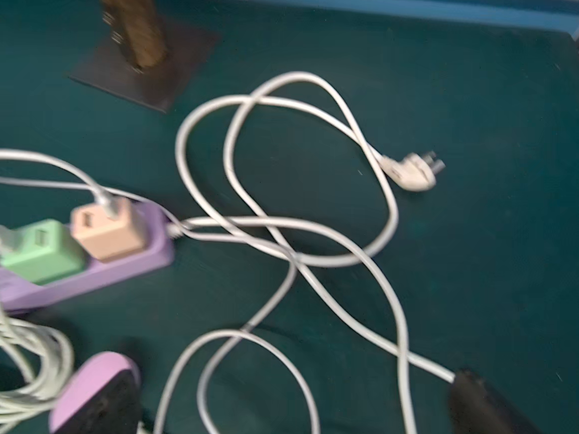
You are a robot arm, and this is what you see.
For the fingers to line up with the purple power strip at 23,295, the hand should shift 227mm to the left.
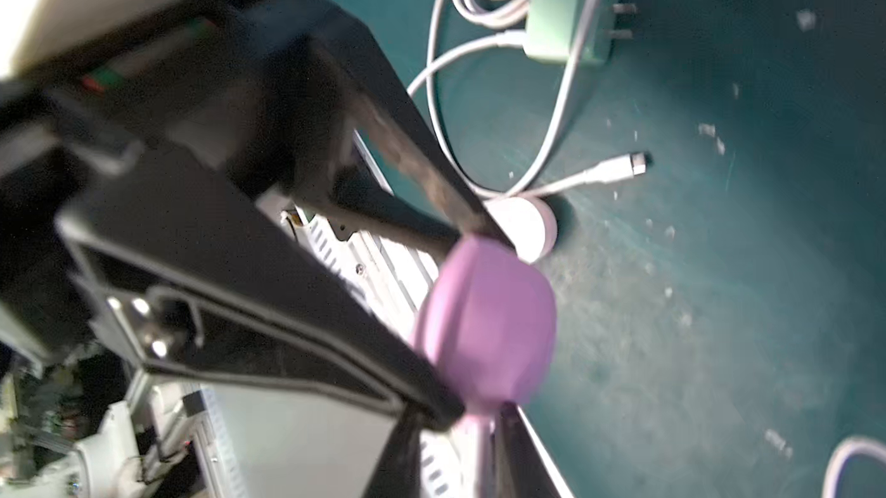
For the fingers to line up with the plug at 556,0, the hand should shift 54mm to the right.
